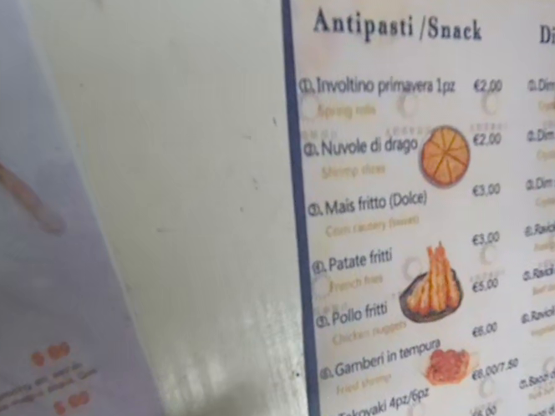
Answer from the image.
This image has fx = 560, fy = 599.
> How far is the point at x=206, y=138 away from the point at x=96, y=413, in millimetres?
That's roughly 57 mm.
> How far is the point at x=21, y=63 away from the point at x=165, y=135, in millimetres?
That's roughly 26 mm.
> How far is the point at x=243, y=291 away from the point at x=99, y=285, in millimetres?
That's roughly 30 mm.
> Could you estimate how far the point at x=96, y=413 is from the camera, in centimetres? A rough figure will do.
The depth is 11 cm.
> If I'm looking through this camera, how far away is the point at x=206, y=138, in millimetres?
120 mm from the camera.
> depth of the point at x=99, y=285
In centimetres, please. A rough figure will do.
11 cm from the camera.
